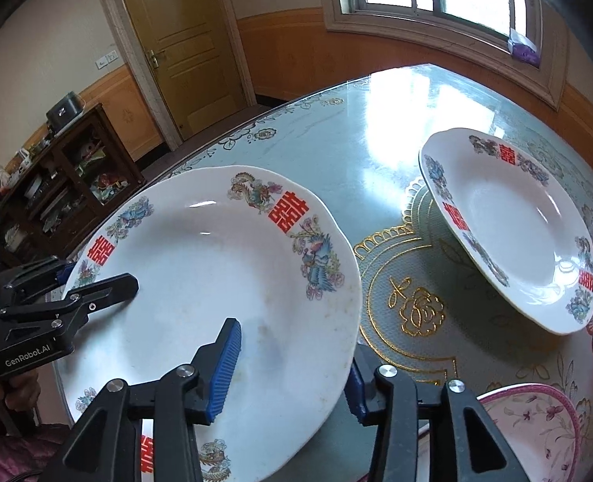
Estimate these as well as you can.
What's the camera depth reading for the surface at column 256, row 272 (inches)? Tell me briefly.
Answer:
Somewhere near 5.3 in.
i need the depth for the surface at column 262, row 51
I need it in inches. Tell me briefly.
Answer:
Looks like 66.5 in.
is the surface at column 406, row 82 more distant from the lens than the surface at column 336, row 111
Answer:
Yes.
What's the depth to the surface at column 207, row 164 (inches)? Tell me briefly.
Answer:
Maybe 8.9 in.
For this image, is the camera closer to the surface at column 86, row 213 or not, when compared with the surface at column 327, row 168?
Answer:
No.
